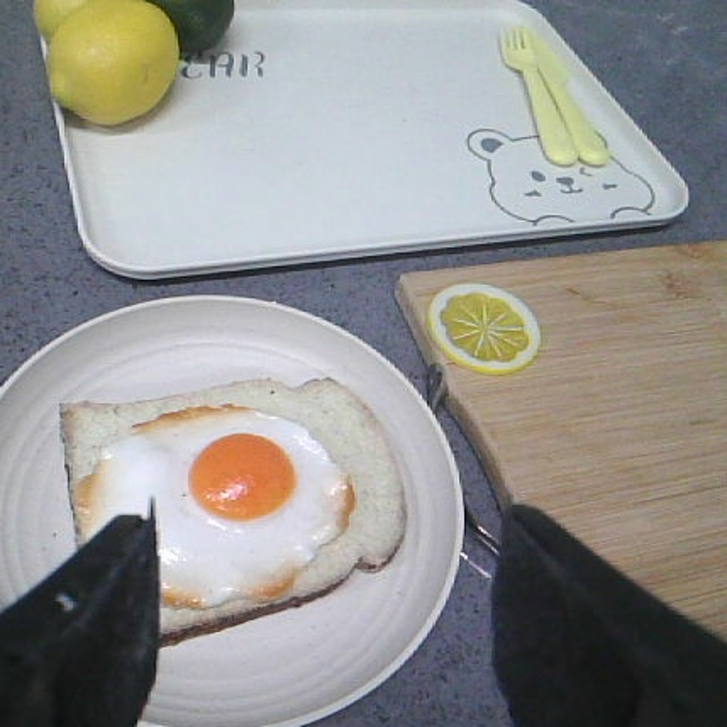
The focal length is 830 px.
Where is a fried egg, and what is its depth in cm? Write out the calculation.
Location: (248, 492)
Endpoints: (134, 427), (294, 576)
Size in the image = √((294 - 134)² + (576 - 427)²) = 219 px
Real size ≈ 8.9 cm
Depth = focal length · real size / size in the image = 830 · 8.9 / 219 = 33.7 cm
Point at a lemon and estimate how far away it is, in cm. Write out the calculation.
Location: (482, 326)
Endpoints: (430, 308), (538, 348)
Size in the image = √((538 - 430)² + (348 - 308)²) = 115 px
Real size ≈ 5.8 cm
Depth = focal length · real size / size in the image = 830 · 5.8 / 115 = 41.9 cm
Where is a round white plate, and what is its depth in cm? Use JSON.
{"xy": [275, 673], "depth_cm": 30.9}
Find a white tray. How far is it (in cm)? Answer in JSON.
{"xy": [316, 139], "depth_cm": 53.0}
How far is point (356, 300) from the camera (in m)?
0.45
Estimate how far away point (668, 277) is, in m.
0.48
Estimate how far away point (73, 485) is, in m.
0.32
